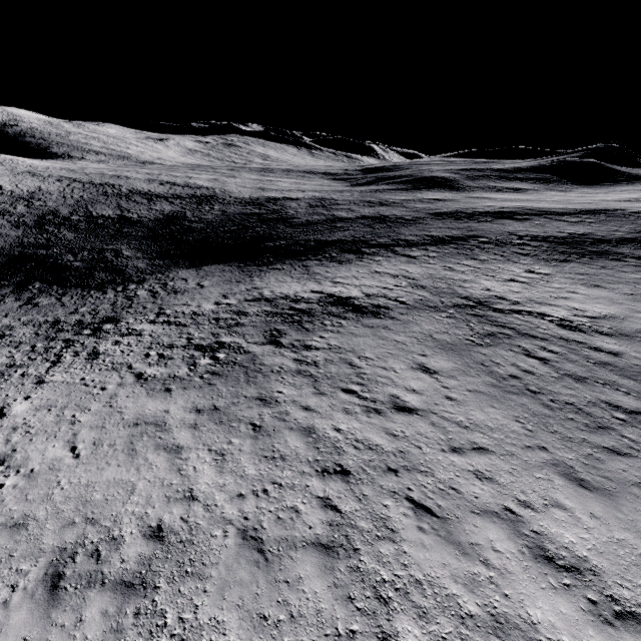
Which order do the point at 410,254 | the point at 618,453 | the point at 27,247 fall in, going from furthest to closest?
the point at 27,247, the point at 410,254, the point at 618,453

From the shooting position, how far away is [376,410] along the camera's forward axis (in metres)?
11.6

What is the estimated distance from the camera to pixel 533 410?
10898 mm

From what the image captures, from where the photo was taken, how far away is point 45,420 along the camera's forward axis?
12883mm

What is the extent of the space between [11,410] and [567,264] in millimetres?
37463

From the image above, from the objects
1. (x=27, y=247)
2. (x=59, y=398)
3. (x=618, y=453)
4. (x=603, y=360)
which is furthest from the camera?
(x=27, y=247)

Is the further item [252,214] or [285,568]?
[252,214]

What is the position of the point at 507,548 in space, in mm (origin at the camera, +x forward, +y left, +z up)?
(6773, -3948, -4815)

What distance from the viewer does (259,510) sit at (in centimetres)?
802

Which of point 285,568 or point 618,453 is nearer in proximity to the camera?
point 285,568

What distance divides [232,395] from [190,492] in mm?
4878

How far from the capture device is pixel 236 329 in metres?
20.9

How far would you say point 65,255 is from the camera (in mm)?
46562

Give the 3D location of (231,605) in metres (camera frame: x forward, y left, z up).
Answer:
(6.10, 1.69, -5.42)

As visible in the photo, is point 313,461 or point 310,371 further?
point 310,371

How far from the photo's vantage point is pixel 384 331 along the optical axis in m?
18.0

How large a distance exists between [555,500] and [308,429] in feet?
22.5

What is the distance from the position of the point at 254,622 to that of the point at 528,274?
27.6 metres

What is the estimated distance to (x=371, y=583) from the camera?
6309 mm

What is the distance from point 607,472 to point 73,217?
78.4 metres

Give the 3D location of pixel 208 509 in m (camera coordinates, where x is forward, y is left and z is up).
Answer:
(8.16, 2.84, -4.81)

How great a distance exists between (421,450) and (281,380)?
6681mm

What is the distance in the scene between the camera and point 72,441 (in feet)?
37.3
